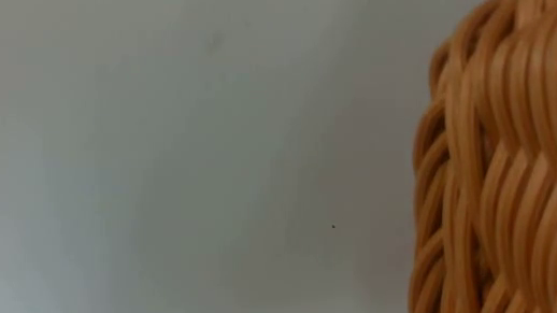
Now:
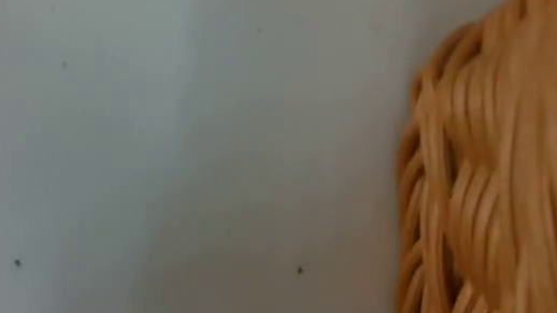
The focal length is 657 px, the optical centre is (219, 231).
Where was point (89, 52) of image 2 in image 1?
[376, 144]
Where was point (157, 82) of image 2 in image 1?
[398, 164]
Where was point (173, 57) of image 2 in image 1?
[407, 155]
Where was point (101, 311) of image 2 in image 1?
[350, 269]
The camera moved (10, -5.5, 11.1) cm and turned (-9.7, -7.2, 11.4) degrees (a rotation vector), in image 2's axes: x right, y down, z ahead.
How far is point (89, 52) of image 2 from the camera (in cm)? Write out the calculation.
Same point in image 1: (376, 144)
Lens distortion: small
Corrected for the turn = (376, 144) rotated by (9.7, 7.2, -11.4) degrees = (441, -19)
Parallax in x = 441 − 89 = 352 px
Pixels from centre = 441 − 219 = 222 px
Depth = (focal length × move right − pixels from centre × move ahead) / parallax = (657 × 10 − 222 × 11.1) / 352 = (6570 − 2464.2) / 352 = 4105.8 / 352 = 11.7 cm
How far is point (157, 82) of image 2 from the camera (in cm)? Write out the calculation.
Same point in image 1: (398, 164)
Lens distortion: small
Corrected for the turn = (398, 164) rotated by (9.7, 7.2, -11.4) degrees = (469, -3)
Parallax in x = 469 − 157 = 312 px
Pixels from centre = 469 − 219 = 250 px
Depth = (focal length × move right − pixels from centre × move ahead) / parallax = (657 × 10 − 250 × 11.1) / 312 = (6570 − 2775) / 312 = 3795 / 312 = 12.2 cm
